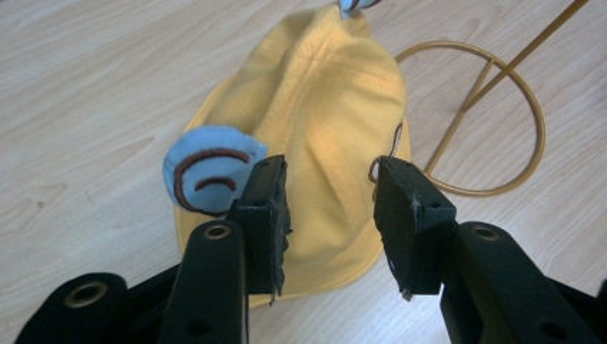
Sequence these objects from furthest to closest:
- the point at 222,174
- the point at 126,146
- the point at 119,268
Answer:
the point at 126,146
the point at 119,268
the point at 222,174

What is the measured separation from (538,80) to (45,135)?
0.453m

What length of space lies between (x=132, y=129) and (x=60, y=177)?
0.206ft

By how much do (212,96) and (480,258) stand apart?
0.251 m

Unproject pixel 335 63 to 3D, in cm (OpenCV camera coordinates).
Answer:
(1.6, -5.1, 14.6)

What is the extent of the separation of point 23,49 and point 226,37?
0.175 m

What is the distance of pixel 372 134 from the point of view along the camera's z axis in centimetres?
16.6

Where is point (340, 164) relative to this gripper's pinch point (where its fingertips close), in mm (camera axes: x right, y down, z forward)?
(9, -10, 48)

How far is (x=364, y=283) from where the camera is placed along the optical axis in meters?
0.231

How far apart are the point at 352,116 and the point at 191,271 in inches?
4.91

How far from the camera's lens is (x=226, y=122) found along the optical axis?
0.170 meters

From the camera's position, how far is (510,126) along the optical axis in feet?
0.945

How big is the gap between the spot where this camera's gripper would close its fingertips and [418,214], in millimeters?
41

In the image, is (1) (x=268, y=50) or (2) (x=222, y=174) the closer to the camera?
(2) (x=222, y=174)

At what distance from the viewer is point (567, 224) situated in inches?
10.28

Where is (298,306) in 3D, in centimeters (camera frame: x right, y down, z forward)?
(-0.2, 9.6, 22.2)

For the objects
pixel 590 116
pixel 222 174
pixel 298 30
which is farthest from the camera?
pixel 590 116

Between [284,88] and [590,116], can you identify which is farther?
[590,116]

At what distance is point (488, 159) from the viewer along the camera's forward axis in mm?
274

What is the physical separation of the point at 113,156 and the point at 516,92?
0.371 meters

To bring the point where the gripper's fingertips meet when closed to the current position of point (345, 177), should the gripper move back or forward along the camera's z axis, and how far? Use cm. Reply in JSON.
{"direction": "forward", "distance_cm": 4.9}

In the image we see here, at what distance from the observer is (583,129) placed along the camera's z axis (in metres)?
0.295

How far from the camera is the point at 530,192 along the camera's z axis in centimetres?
26.7

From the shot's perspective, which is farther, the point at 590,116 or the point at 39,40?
the point at 590,116

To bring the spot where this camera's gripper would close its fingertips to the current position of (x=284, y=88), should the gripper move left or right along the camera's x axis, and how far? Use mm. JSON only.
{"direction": "left", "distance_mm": 18}

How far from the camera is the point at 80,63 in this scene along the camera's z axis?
0.271 m

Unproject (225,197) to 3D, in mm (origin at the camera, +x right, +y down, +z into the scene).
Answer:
(-33, 11, 132)
